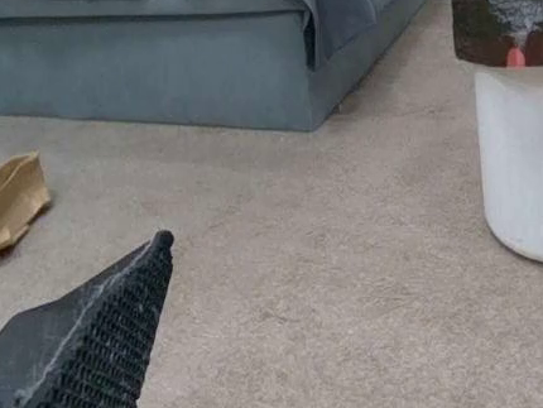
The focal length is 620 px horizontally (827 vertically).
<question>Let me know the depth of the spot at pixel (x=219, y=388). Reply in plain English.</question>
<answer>Maybe 68.0 centimetres.</answer>
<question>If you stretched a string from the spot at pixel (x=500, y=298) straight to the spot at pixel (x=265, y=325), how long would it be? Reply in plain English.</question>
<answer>The distance is about 27.8 centimetres.</answer>
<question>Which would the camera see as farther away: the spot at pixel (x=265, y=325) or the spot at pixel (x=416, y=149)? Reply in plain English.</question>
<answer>The spot at pixel (x=416, y=149) is the farther one.</answer>
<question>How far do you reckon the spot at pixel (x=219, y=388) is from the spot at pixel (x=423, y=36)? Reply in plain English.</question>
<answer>My estimate is 96.7 centimetres.</answer>
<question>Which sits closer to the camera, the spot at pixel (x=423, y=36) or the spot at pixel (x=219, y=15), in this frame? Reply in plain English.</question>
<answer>It looks like the spot at pixel (x=219, y=15) is nearer.</answer>
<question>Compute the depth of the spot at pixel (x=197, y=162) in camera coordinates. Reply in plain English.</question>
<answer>Roughly 110.9 centimetres.</answer>
